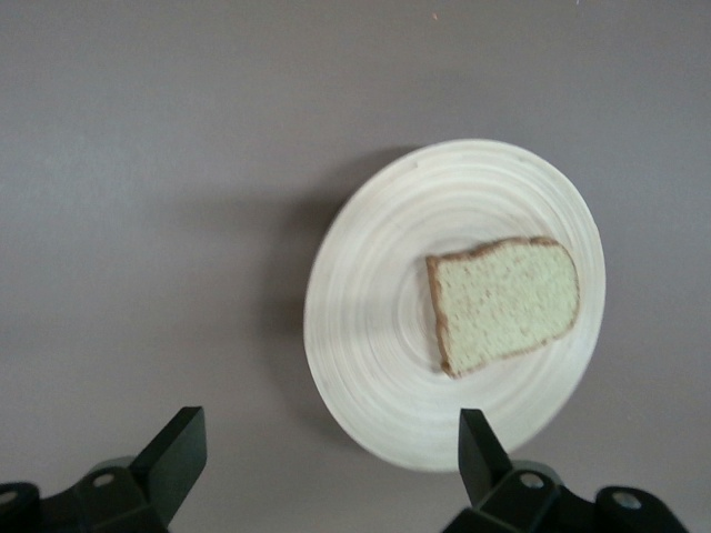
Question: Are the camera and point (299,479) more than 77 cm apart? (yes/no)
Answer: No.

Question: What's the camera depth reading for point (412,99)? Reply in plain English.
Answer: The camera depth at point (412,99) is 38.5 cm.

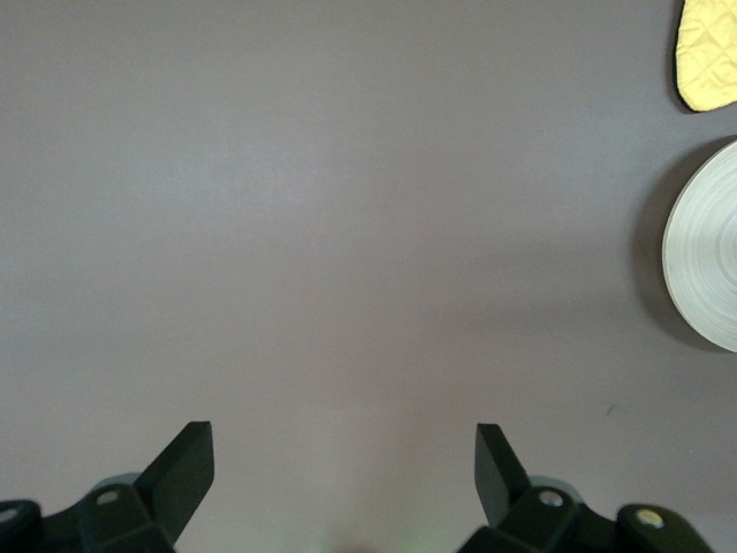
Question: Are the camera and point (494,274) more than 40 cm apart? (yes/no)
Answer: Yes.

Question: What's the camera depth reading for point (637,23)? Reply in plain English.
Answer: The camera depth at point (637,23) is 57.1 cm.

